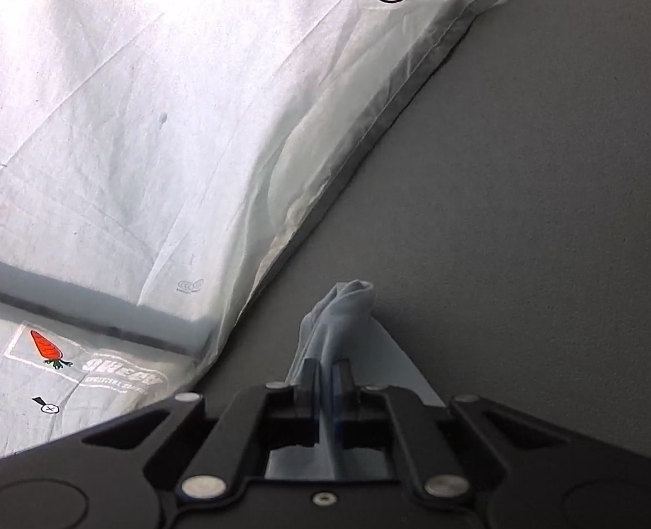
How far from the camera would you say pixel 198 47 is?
0.729 feet

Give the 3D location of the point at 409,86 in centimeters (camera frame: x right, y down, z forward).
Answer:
(5.8, -12.2, 26.2)

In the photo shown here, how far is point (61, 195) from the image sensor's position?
0.831 feet

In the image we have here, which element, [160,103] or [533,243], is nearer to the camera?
[533,243]

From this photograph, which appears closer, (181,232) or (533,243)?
(533,243)

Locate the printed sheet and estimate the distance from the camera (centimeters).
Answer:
[125, 101], 22.7 centimeters

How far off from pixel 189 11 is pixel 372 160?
0.521 ft

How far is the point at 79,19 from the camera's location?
0.591ft

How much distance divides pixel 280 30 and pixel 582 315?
238 mm

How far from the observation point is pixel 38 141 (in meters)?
0.221

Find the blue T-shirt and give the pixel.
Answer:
(340, 313)

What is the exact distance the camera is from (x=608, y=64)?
14.8cm

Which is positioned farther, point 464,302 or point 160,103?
point 160,103

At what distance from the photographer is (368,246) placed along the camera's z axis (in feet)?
0.854

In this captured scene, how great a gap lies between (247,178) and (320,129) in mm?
65

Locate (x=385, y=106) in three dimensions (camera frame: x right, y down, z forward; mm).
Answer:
(41, -109, 270)

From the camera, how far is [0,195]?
23.2 centimetres

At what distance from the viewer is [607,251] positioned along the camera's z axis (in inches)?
5.31

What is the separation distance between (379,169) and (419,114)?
0.151ft
